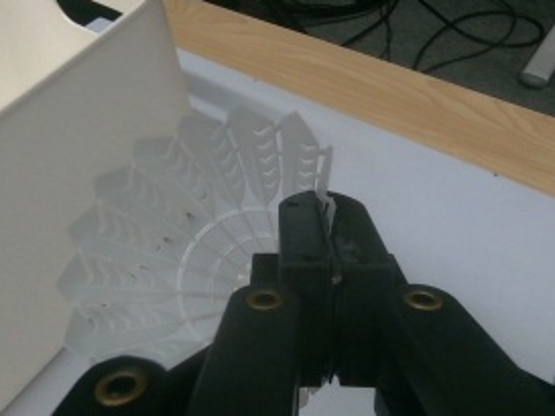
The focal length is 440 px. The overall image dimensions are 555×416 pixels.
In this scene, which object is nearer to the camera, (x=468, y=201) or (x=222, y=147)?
(x=222, y=147)

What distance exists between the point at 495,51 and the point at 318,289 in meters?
1.50

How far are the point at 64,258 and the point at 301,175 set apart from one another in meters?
0.12

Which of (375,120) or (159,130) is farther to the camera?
(375,120)

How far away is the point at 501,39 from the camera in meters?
1.37

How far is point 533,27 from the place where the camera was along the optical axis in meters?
1.39

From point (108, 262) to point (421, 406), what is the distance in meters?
0.13

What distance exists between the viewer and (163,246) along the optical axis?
16.2 cm

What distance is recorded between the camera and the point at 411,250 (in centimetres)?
27.0

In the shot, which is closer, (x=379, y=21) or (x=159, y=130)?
(x=159, y=130)

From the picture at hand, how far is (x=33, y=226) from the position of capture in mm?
180

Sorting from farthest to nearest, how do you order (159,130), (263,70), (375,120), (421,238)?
1. (263,70)
2. (375,120)
3. (421,238)
4. (159,130)

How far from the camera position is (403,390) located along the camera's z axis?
0.216ft

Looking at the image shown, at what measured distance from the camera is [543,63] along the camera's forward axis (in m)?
1.24

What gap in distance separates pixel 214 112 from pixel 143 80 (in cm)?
16.0

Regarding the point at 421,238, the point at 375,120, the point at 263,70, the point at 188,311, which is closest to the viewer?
the point at 188,311

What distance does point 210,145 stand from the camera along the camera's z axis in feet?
0.54

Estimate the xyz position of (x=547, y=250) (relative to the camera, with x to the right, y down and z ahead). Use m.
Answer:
(0.161, 0.025, 0.263)

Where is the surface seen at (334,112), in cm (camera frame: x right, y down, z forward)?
(4.4, -7.4, 34.2)

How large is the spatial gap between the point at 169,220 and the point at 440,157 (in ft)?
0.71

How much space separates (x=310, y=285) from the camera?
7.9 centimetres

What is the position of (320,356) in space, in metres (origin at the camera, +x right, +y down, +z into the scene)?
(0.008, 0.027, 0.080)
